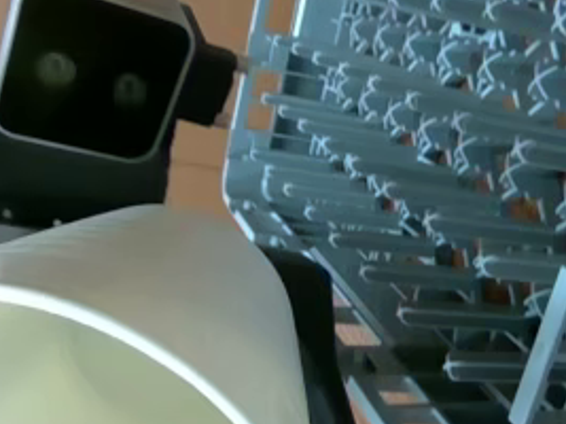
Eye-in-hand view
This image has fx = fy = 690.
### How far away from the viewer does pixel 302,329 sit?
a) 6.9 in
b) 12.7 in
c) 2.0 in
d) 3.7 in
a

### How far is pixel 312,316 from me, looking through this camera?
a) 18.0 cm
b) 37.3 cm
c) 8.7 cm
a

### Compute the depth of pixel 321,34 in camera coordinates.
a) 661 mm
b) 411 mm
a

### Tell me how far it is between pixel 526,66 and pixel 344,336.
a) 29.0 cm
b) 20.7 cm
b

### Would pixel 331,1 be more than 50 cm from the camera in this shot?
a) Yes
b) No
a

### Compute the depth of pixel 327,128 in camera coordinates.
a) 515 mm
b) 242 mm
a

